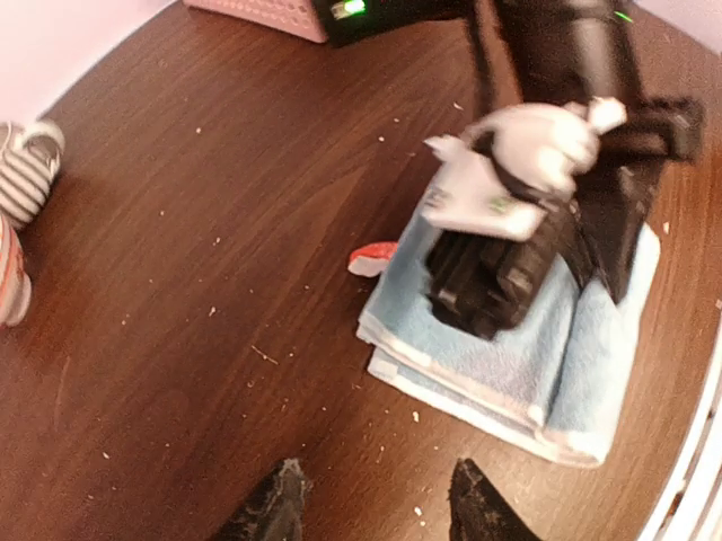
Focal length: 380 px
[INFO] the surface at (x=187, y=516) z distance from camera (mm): 171
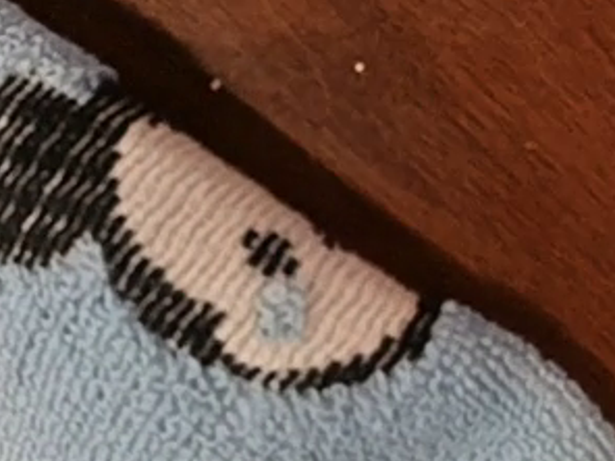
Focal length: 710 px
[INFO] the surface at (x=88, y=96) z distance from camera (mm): 71
